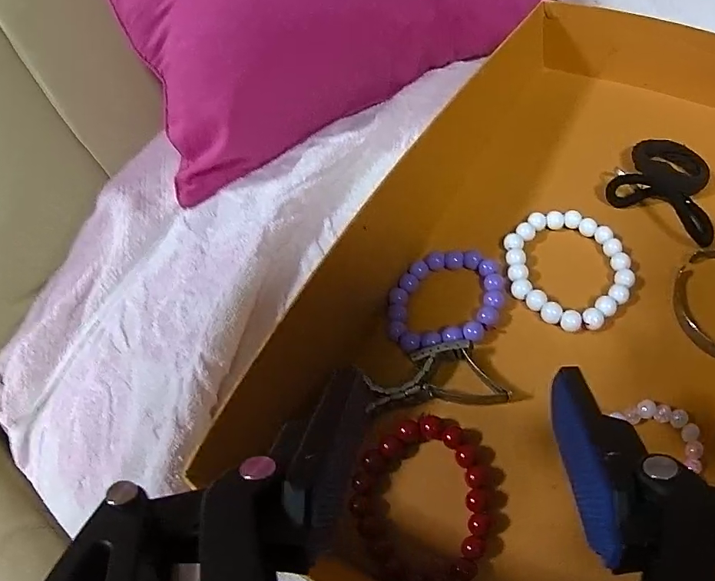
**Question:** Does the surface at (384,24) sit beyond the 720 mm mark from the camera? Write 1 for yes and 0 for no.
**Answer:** 0

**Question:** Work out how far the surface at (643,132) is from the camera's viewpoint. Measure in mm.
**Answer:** 255

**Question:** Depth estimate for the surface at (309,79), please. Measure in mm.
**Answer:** 289

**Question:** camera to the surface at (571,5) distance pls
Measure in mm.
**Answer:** 270

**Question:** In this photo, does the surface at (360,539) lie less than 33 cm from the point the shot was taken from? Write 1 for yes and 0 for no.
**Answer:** 1

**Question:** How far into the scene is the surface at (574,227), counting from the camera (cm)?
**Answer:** 21.6

